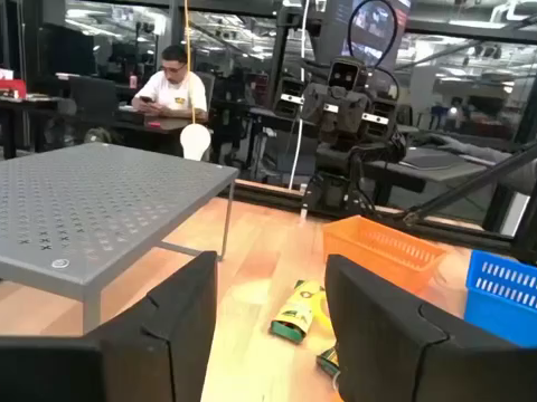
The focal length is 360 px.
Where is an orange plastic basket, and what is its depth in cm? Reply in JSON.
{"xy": [412, 250], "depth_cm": 55.9}
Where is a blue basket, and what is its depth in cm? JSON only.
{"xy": [520, 318], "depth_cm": 39.4}
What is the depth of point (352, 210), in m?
0.72
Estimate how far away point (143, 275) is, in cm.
48.5
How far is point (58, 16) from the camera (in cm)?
316.5
